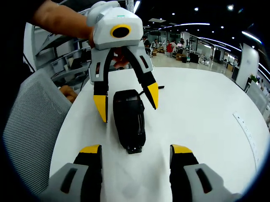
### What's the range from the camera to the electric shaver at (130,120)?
11.9 centimeters

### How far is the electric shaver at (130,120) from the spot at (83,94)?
28.1 centimeters

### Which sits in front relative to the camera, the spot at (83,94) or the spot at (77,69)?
the spot at (83,94)

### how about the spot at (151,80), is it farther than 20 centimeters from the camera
no

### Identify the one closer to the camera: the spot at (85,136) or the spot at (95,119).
the spot at (85,136)

